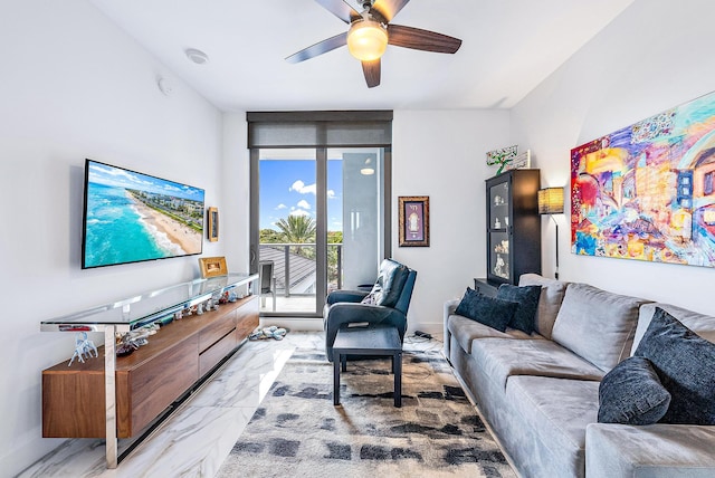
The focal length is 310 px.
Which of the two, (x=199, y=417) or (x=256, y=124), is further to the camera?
(x=256, y=124)

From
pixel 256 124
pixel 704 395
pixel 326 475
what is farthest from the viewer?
pixel 256 124

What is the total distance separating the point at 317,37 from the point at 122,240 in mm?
2141

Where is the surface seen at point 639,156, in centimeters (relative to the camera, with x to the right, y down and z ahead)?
(187, -54, 205)

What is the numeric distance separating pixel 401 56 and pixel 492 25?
735 mm

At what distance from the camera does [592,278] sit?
256 cm

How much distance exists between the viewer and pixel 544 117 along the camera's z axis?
318 centimetres

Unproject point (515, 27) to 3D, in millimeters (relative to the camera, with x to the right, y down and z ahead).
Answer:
(1191, -1595, 2328)

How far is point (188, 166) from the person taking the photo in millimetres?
3219

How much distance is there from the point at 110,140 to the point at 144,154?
357 millimetres

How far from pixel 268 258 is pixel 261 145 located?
150 centimetres

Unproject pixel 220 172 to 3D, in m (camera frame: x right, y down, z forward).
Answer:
(-1.75, -0.85, 3.95)

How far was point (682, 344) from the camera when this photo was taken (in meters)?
1.26

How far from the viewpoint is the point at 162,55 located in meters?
2.69

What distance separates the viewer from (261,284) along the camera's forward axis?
13.4ft

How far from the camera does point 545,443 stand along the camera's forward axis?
135cm

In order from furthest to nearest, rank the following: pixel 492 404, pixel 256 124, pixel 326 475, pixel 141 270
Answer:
pixel 256 124, pixel 141 270, pixel 492 404, pixel 326 475

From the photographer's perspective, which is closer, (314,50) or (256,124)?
(314,50)

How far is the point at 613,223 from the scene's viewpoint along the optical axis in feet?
7.48

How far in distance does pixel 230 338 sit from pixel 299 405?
1108mm

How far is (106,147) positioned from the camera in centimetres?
219

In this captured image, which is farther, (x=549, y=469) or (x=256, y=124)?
(x=256, y=124)

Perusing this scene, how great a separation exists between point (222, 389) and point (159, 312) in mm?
952
